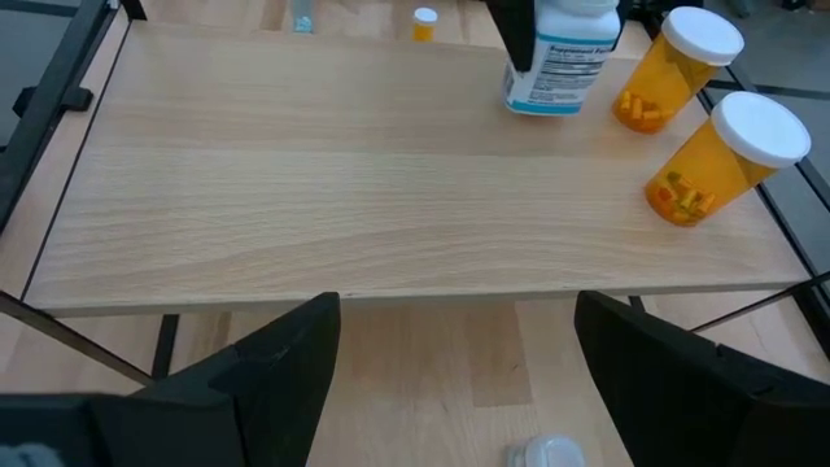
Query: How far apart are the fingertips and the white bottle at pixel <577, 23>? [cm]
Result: 18 cm
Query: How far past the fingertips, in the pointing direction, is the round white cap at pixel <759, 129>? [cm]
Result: 10 cm
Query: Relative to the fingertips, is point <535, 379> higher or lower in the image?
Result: lower
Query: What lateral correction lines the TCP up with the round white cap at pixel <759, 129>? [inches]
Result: right: 6 in
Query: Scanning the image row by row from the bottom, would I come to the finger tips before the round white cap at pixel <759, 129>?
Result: yes
